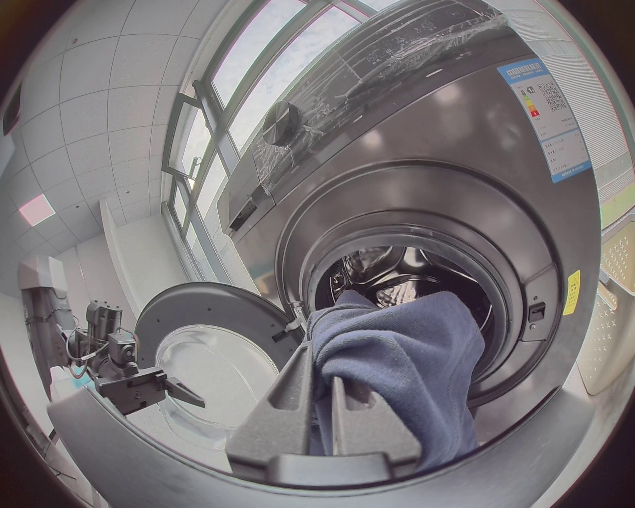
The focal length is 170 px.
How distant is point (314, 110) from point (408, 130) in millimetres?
104

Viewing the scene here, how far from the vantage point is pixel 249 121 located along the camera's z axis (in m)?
1.201

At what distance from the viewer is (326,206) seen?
0.217 meters

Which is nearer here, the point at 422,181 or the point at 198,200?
the point at 422,181

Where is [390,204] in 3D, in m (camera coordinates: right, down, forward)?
(0.077, -0.053, 0.173)

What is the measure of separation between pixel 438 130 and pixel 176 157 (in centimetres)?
327.2

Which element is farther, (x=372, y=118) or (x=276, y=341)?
(x=276, y=341)

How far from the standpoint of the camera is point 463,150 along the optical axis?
4.13 inches

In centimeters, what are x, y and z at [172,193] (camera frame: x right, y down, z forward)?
(-298.2, -122.3, 274.3)

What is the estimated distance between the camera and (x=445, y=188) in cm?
13.2

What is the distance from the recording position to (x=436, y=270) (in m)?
0.418

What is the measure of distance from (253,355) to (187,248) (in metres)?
3.901

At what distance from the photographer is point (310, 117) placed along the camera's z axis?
162 millimetres

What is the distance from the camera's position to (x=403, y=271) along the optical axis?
1.566ft

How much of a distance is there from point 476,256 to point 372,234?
114 millimetres

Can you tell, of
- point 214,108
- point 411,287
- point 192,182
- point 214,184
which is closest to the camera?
point 411,287

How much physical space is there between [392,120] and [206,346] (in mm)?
436

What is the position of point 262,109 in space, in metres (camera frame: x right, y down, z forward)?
(-0.451, -1.161, 1.096)

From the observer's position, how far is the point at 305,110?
16.5 cm

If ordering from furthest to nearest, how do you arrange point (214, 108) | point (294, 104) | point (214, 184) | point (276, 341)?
point (214, 184) → point (214, 108) → point (276, 341) → point (294, 104)

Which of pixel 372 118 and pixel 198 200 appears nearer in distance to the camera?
pixel 372 118

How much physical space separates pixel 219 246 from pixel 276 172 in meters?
2.470

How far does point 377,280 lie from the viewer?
1.789ft
